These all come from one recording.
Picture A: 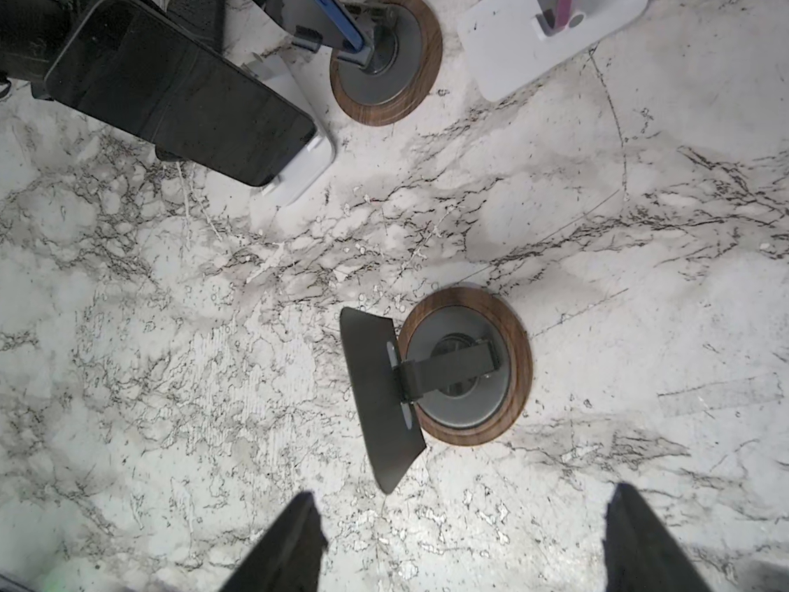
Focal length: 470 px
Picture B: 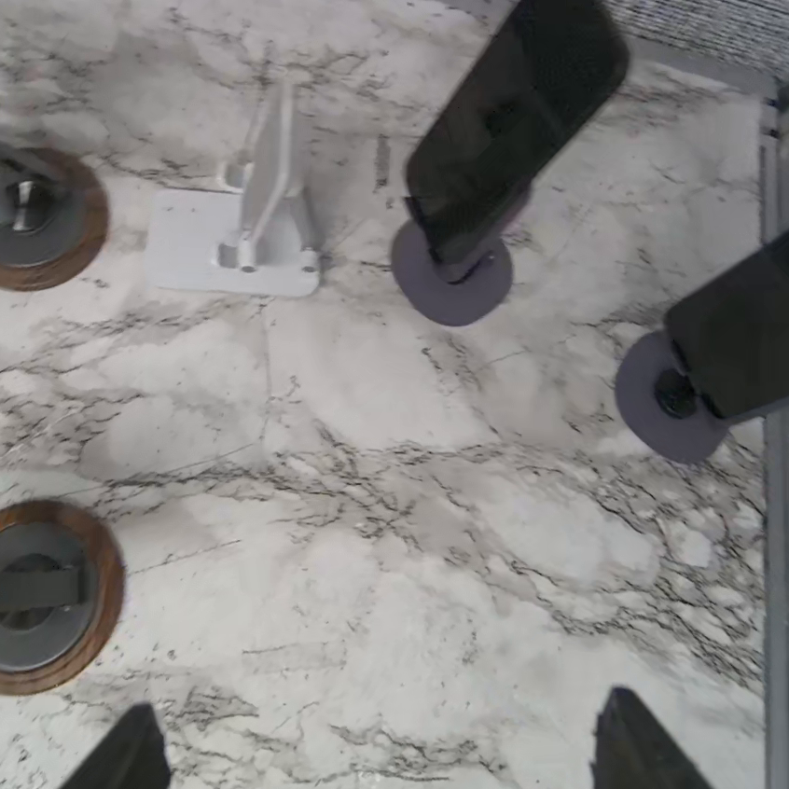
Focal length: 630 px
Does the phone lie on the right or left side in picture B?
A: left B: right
B

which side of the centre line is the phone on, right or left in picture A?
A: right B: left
B

